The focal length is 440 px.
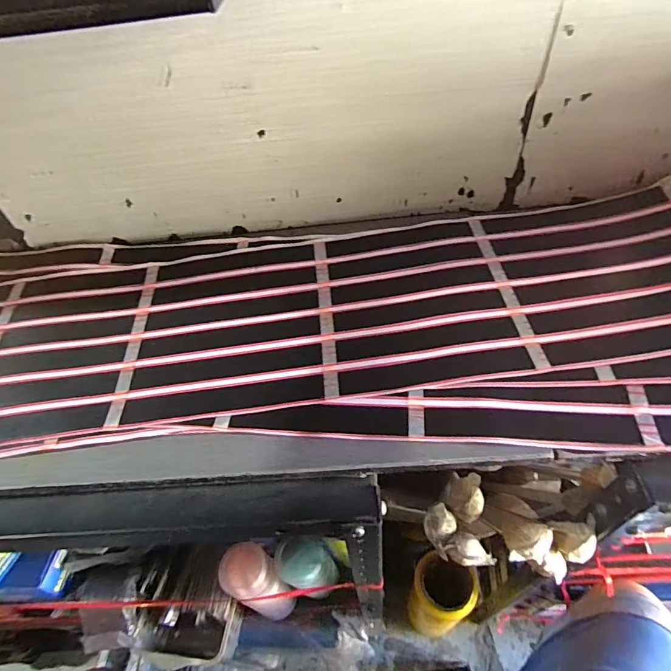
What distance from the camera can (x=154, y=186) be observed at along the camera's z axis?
1.645 feet

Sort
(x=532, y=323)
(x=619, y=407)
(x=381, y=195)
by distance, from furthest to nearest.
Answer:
(x=381, y=195)
(x=532, y=323)
(x=619, y=407)

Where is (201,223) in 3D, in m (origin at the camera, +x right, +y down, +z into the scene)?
(-0.164, -0.137, 0.536)

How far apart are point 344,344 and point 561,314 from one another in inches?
8.01

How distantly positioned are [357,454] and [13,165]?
0.479m

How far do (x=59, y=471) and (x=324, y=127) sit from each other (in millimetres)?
410

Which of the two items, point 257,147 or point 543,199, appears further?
point 543,199

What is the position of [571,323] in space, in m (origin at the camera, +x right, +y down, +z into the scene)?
(0.216, -0.011, 0.399)

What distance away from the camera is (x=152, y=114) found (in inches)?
17.32

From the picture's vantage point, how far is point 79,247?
56.5 cm

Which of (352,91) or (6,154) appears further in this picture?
(6,154)

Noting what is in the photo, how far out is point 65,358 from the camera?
454mm

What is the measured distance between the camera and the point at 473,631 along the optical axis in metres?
0.950

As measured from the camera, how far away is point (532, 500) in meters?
0.614

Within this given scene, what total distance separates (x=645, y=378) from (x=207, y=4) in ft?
1.373

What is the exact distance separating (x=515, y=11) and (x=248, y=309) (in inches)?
14.31

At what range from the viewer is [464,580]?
71.4 centimetres

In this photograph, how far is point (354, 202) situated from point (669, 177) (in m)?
0.349

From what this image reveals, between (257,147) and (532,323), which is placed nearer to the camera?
(532,323)

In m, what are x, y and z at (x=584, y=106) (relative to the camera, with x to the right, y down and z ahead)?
(0.249, -0.229, 0.436)

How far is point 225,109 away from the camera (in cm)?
43.4

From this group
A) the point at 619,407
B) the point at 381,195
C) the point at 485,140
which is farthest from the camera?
the point at 381,195

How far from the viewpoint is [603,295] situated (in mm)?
411
